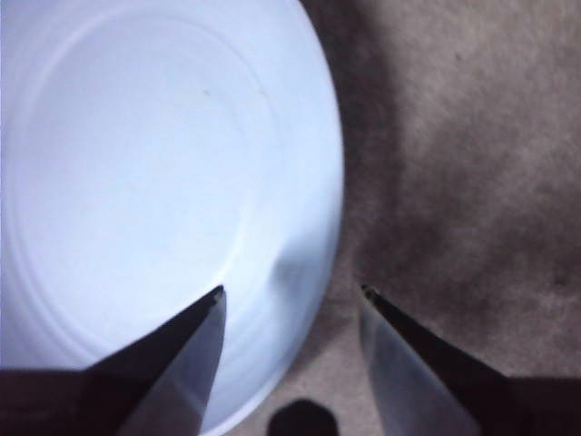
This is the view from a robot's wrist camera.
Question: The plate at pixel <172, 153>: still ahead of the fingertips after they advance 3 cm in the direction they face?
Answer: yes

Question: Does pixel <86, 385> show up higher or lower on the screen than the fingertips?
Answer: In the photo, pixel <86, 385> appears lower than the fingertips.

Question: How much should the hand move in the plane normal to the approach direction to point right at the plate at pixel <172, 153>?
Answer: Aligning the claw with the plate at pixel <172, 153> in the gripper's frame takes 4.9 cm to the left and 3.7 cm up.

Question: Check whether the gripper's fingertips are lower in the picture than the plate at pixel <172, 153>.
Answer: Yes.

